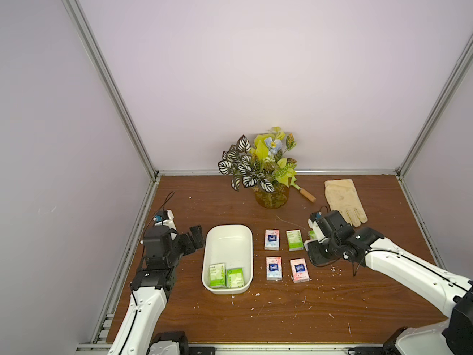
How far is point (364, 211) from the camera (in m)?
1.083
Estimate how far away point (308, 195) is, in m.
1.130
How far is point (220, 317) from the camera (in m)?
0.832
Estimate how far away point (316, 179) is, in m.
1.204
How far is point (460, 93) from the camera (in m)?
0.913
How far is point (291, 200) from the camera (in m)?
1.129
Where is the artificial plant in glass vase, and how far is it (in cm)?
(263, 165), 94.5 cm
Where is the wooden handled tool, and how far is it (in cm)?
(308, 196), 112.8 cm
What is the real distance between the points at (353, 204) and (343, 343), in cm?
54.3
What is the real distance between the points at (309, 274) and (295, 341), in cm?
21.2
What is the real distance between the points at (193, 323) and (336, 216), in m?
0.559
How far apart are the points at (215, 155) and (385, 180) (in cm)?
79.9
